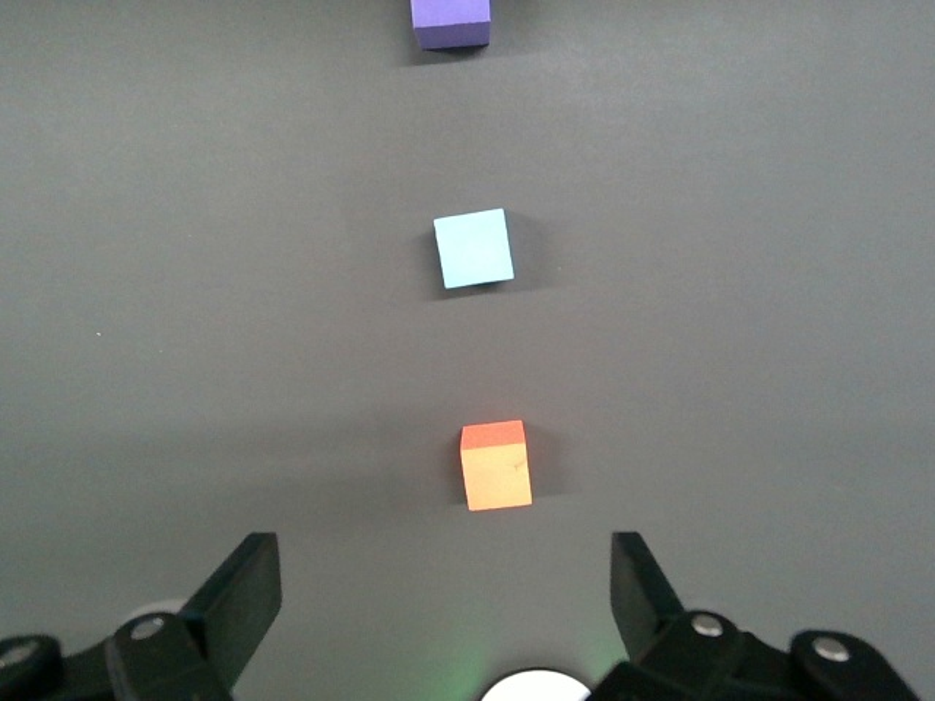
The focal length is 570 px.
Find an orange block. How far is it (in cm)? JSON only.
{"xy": [494, 466], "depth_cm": 52.1}
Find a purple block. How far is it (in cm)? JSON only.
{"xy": [450, 22], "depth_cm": 43.5}
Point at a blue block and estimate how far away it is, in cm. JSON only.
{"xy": [472, 246], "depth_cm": 47.1}
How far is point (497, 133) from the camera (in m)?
0.512
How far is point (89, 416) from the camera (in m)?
0.587
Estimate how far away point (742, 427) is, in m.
0.568
